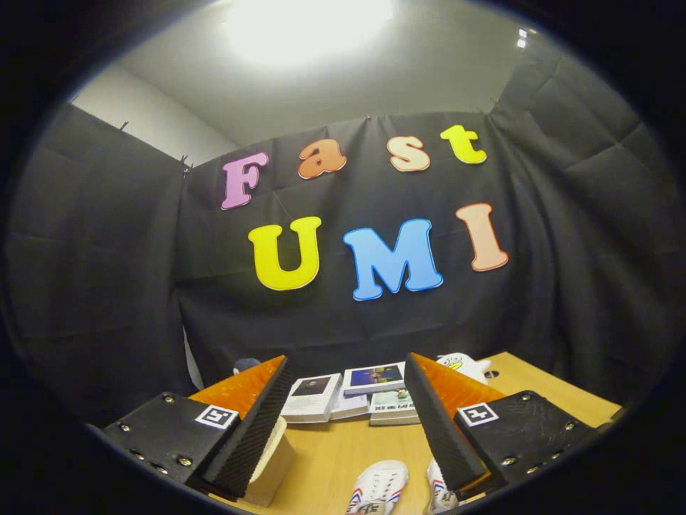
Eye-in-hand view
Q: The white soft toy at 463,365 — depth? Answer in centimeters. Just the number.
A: 46.4
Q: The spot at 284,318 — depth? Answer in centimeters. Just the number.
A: 91.7
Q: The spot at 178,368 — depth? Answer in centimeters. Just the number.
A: 83.9
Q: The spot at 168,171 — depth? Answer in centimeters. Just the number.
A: 101.3
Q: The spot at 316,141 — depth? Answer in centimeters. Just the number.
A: 104.8
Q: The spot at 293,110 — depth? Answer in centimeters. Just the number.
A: 191.1
